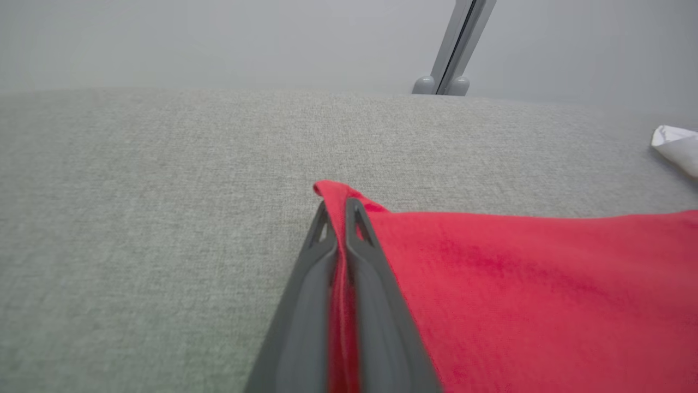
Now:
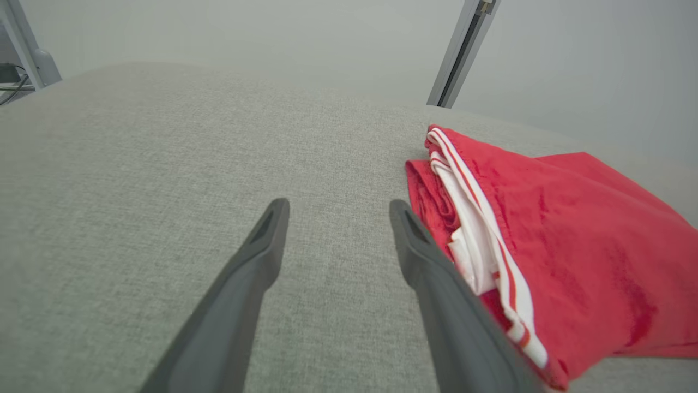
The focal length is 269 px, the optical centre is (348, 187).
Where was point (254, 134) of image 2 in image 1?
[153, 354]
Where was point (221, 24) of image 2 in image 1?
out of view
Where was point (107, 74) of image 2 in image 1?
out of view
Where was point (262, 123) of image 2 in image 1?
[174, 291]
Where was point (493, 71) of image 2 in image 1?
[532, 20]
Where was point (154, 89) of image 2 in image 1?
out of view
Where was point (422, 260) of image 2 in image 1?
on the gripper
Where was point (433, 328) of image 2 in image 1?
on the gripper
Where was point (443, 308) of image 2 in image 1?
on the gripper
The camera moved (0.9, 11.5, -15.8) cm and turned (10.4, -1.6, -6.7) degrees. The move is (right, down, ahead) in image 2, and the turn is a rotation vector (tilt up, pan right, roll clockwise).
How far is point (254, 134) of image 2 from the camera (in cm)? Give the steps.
Match in image 1: (153, 354)
Lens distortion: too large to triangulate
Depth ≈ 24.1 cm
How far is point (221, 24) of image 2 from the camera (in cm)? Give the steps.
Match in image 1: out of view, so can't triangulate
Depth ≈ 57.7 cm
